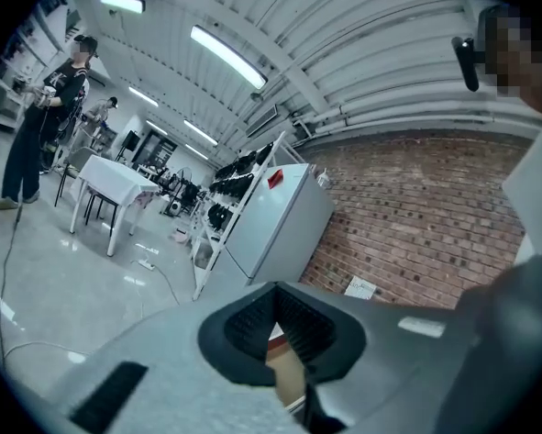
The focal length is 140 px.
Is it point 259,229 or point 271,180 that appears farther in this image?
point 271,180

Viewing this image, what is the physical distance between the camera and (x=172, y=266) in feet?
4.815

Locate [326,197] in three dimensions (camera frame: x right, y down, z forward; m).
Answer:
(0.461, -0.161, 1.107)

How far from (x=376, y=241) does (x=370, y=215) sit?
0.231 metres

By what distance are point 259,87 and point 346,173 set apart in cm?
150.9

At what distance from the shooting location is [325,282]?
3.419 feet

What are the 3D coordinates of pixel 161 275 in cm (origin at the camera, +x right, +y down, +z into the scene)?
(-116.5, 63.4, 119.4)

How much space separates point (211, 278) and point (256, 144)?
9.596ft

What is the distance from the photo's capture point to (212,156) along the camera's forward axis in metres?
4.214

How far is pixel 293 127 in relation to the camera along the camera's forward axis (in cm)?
193.0

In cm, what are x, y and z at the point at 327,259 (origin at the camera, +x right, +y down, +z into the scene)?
(49.1, 36.7, 112.1)

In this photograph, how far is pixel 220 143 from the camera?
12.521 feet

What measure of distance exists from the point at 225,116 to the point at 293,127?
1767 millimetres

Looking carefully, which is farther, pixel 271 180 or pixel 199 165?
pixel 199 165

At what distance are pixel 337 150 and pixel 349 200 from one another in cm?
81.9

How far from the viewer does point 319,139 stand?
1977 mm

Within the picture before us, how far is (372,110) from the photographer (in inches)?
43.50

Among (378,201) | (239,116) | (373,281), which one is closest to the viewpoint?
(373,281)

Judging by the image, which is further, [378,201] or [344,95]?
[344,95]

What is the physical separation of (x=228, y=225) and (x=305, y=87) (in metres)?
1.883

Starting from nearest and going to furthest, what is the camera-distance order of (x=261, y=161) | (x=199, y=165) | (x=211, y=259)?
(x=211, y=259)
(x=261, y=161)
(x=199, y=165)

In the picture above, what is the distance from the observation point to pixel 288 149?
1.515 metres

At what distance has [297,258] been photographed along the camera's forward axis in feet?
3.513
